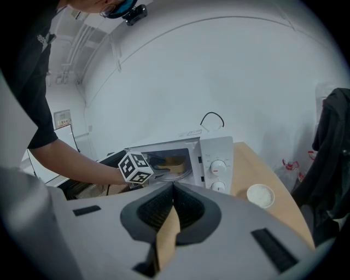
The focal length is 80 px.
Operator: At what distance from the camera does the spot at (188, 107) appear?
Robot: Roughly 69.9 cm.
Operator: In this picture, how far from the camera is the spot at (114, 119)?
Robot: Roughly 108.8 cm.
Operator: Depth to the spot at (166, 126), please.
Robot: Roughly 82.8 cm.
Operator: Depth of the spot at (142, 110) from the viewer?
Robot: Roughly 86.7 cm.
Operator: Estimate the camera's range to the spot at (99, 143).
Robot: Roughly 153.3 cm.
Operator: Depth order question: does the spot at (125, 138) come after the spot at (142, 78) going away from the camera? Yes or no?
Robot: Yes.
